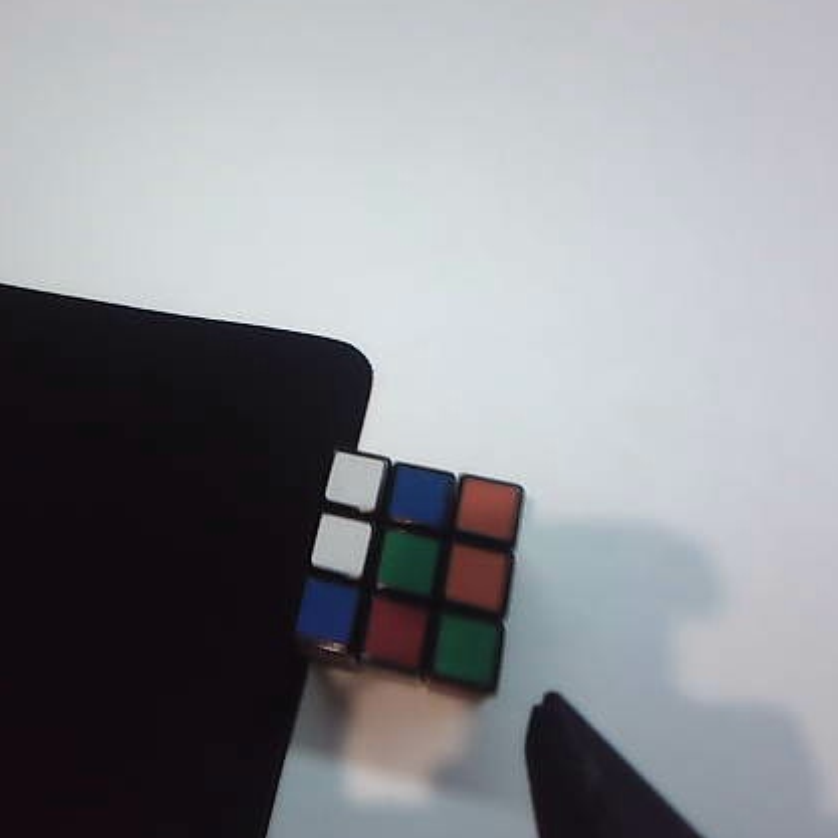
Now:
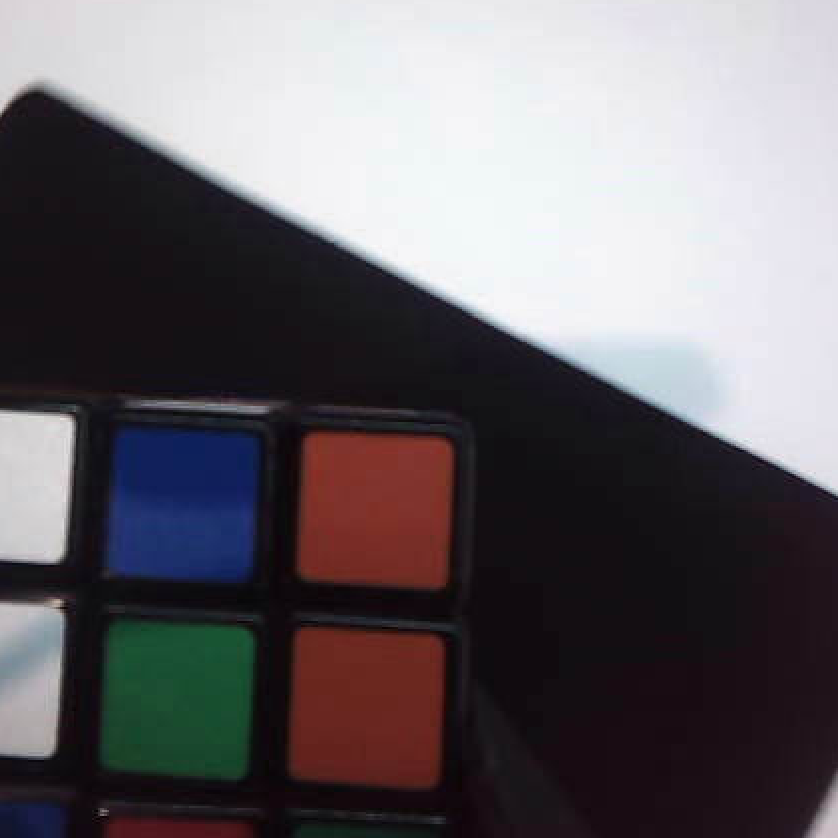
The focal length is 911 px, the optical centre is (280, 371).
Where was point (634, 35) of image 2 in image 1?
[94, 68]
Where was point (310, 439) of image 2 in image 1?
moved
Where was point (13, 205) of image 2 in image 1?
out of view
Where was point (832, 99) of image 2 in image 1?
[238, 74]
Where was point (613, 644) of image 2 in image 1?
[147, 502]
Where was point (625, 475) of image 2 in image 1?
[137, 372]
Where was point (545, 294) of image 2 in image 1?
[59, 262]
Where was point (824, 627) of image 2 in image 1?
[300, 434]
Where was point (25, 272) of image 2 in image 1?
out of view
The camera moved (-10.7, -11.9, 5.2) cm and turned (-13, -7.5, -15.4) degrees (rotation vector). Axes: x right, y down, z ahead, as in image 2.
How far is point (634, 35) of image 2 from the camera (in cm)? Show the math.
In image 1: (94, 68)
Lens distortion: small
With the camera's turn undone = (94, 68) rotated by (13, 7.5, 15.4) degrees = (325, -205)
Disparity in x = 325 - 634 = -309 px
Pixels from centre = 325 - 280 = 45 px
Depth = (focal length * move right - pixels from centre * move ahead) / disparity = (911 * (-10.7) - 45 * 5.2) / (-309) = (-9747.7 - 234) / (-309) = -9981.7 / (-309) = 32.3 cm
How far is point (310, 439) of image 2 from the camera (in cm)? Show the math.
In image 1: it moved, so can't triangulate
Depth by eye: about 9.5 cm
